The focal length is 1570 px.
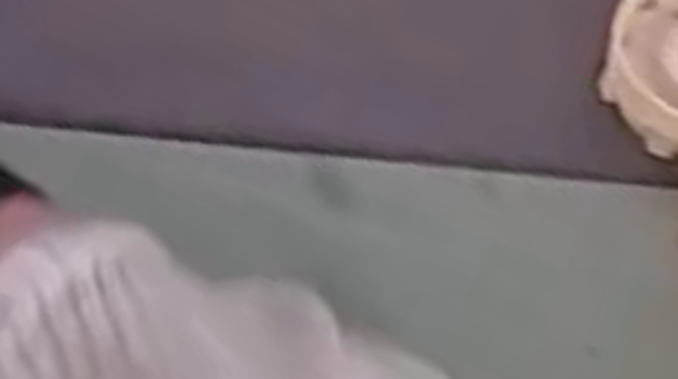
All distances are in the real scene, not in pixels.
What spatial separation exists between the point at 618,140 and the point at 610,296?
0.066 meters

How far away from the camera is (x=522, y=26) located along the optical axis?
0.604m

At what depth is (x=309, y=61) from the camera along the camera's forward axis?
60.2 cm

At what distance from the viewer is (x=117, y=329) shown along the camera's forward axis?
312 millimetres

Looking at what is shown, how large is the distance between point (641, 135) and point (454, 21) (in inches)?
3.42

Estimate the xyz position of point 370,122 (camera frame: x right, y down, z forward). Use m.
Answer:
(0.012, -0.025, 0.585)

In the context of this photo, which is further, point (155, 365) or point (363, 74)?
point (363, 74)

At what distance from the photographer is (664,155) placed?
1.880ft

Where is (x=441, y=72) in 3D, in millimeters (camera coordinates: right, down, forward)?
(39, -45, 595)

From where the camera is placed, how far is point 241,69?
0.603m

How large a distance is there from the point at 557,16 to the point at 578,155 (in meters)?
0.060

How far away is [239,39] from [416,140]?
0.083 metres

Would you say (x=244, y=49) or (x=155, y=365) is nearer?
(x=155, y=365)

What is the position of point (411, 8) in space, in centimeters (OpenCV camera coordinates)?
(2.8, -7.1, 61.2)

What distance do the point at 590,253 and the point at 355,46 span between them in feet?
0.402

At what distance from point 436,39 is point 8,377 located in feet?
1.045

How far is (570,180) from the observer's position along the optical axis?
57.3 cm

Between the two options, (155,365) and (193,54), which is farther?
(193,54)

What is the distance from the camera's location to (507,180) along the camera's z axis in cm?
57.0

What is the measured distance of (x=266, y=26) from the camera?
608mm

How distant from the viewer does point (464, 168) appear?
0.573m
